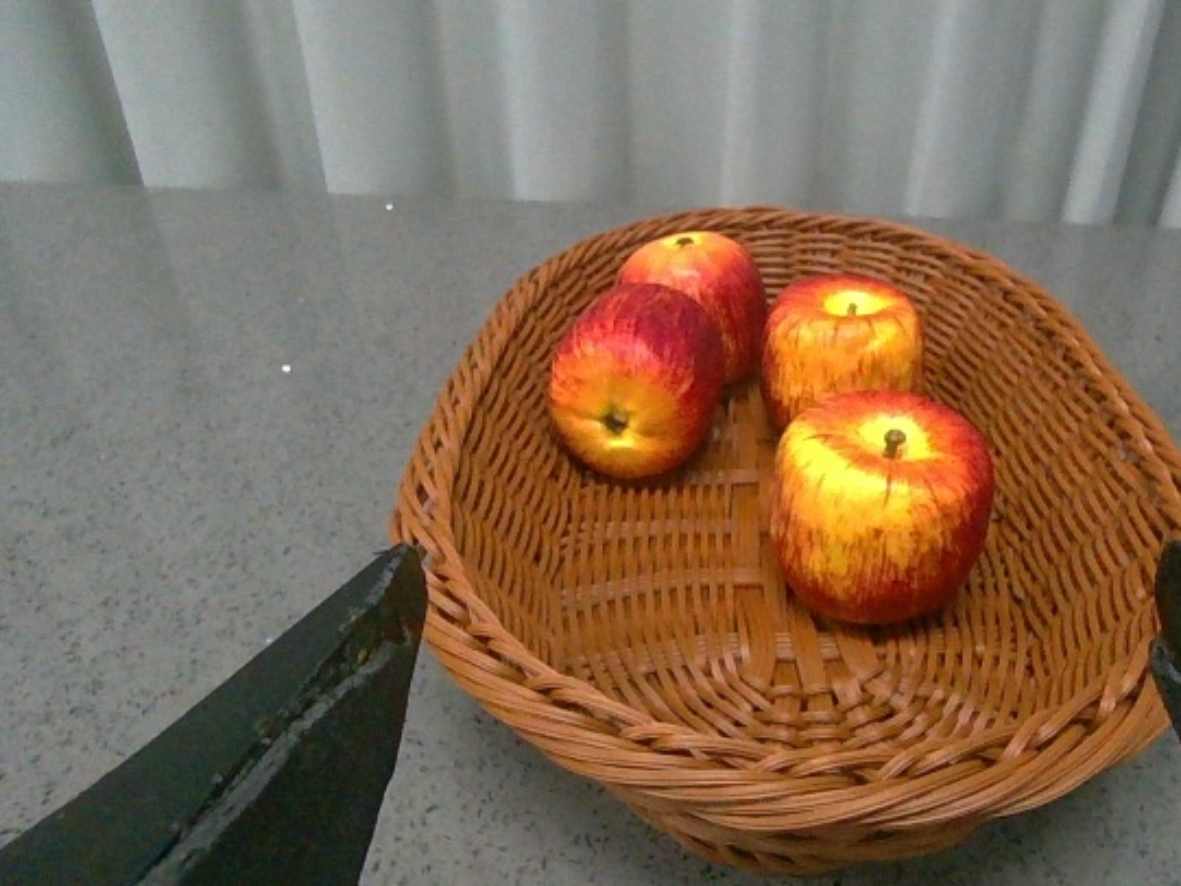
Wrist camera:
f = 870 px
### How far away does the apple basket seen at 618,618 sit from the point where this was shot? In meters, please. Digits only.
0.279

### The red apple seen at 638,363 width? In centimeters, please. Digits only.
6.3

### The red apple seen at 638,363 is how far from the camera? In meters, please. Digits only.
0.313

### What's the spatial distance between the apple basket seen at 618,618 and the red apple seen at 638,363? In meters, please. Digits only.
0.089

